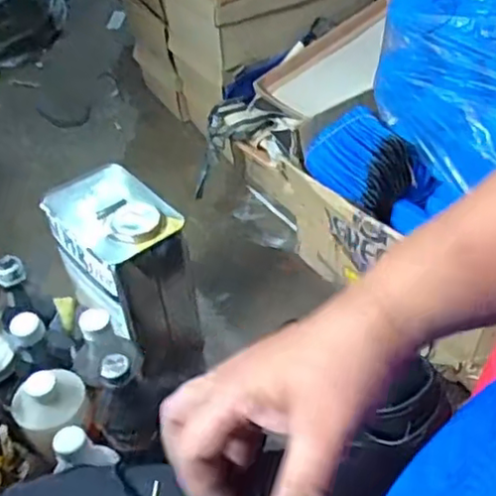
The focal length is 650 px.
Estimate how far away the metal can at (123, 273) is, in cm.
84.3
